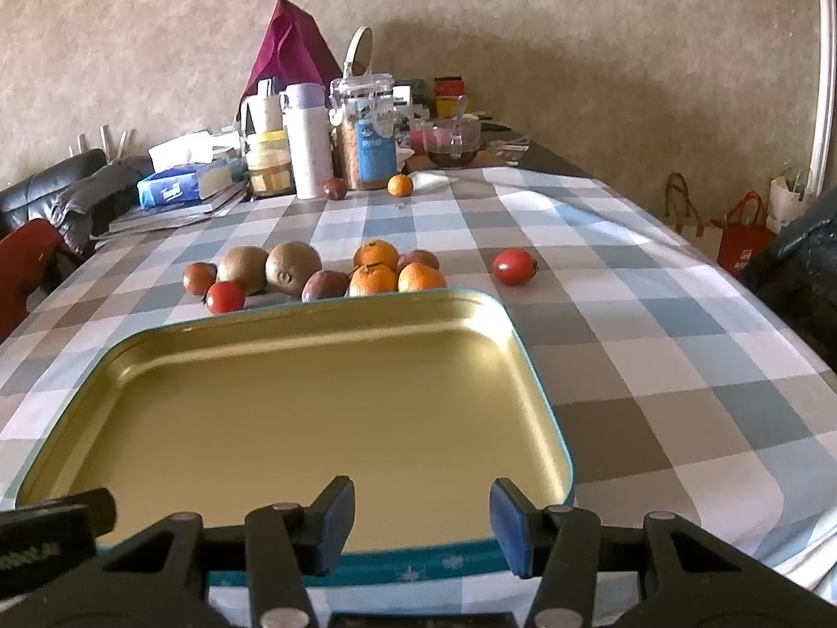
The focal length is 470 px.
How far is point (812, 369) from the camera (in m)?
0.288
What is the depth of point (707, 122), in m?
1.587
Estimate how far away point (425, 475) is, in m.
0.242
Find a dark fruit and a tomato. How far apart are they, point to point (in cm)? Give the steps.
Dark fruit: at (327, 283), depth ≈ 36.9 cm
Tomato: at (514, 266), depth ≈ 39.3 cm
Offset across the image ≈ 15.8 cm
Depth offset = 39.3 - 36.9 = 2.4 cm
Distance = √(offset across the image² + depth offset²) = √(15.8² + 2.4²) = 16.0 cm
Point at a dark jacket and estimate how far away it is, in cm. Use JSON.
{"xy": [806, 283], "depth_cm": 61.2}
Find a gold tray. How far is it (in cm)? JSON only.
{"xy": [417, 395], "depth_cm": 29.2}
